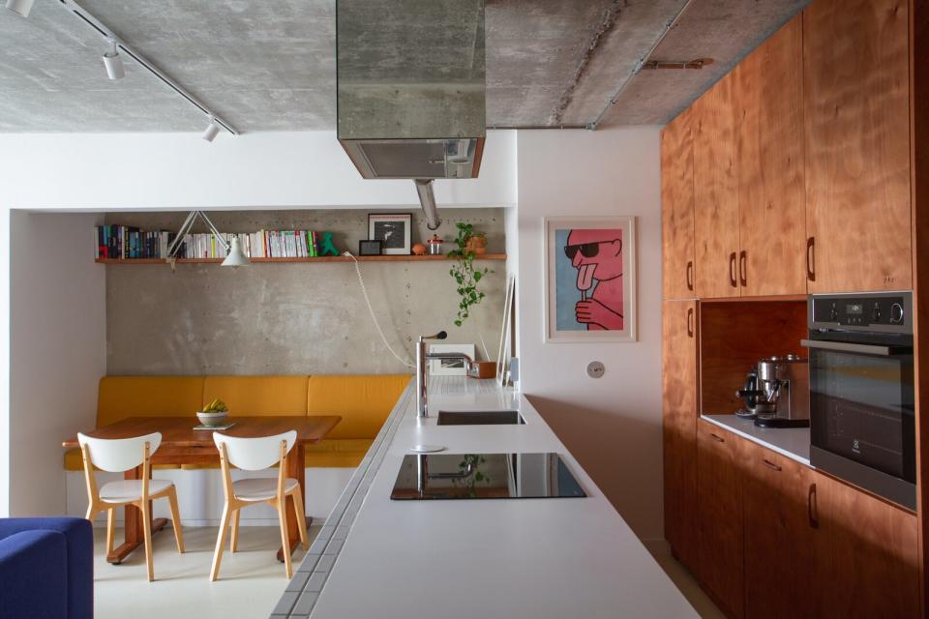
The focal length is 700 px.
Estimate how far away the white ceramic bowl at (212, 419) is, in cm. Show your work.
Endpoints: (196, 417), (228, 416)
Actual size: about 19.8 cm
Size in the image = sqrt((228 - 196)^2 + (417 - 416)^2) = 32 px
Distance = focal length * actual size / size in the image = 700 * 19.8 / 32 = 433.1 cm
